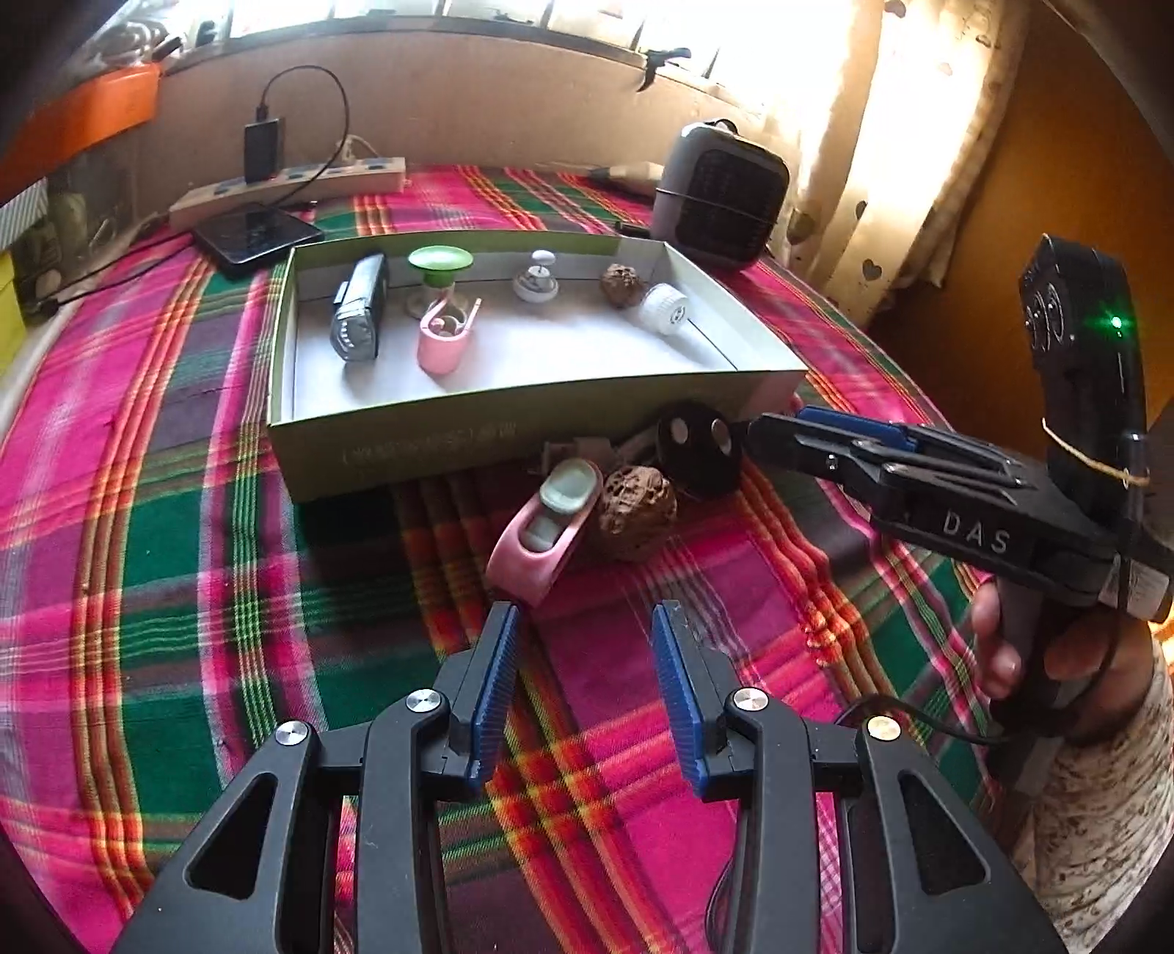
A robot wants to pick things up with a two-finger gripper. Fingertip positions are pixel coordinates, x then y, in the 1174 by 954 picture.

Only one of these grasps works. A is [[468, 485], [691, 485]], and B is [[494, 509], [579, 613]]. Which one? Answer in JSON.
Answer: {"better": "B", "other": "slips"}

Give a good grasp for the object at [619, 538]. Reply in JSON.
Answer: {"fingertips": [[445, 545], [689, 526]]}

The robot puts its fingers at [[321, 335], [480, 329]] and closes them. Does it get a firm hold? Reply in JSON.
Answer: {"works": false, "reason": "blocked"}

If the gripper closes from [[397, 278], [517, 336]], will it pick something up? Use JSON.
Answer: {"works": false, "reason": "blocked"}

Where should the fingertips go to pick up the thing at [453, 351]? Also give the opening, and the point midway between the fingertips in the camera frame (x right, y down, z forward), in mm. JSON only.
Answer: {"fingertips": [[408, 321], [486, 315]], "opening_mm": 40, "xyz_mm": [-68, -89, 204]}

